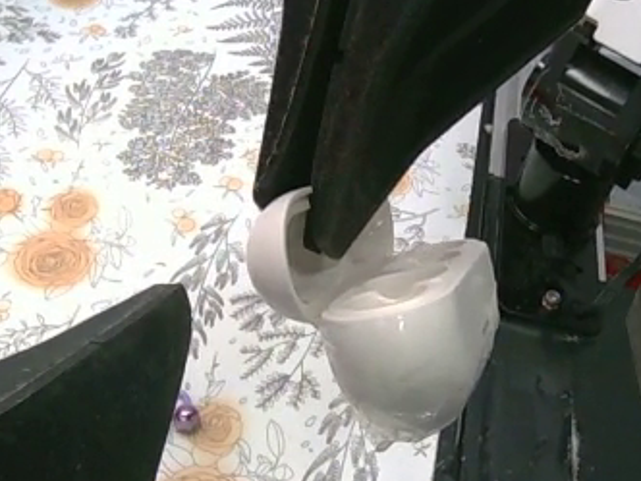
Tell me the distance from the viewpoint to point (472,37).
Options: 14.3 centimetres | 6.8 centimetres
14.3 centimetres
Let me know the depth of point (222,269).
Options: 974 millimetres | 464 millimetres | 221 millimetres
464 millimetres
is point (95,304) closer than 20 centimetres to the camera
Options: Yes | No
No
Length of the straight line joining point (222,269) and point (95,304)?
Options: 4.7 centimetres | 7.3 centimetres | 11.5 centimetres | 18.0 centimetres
7.3 centimetres
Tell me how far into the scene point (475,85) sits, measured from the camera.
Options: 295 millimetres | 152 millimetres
152 millimetres
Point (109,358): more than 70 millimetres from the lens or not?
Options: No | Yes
Yes
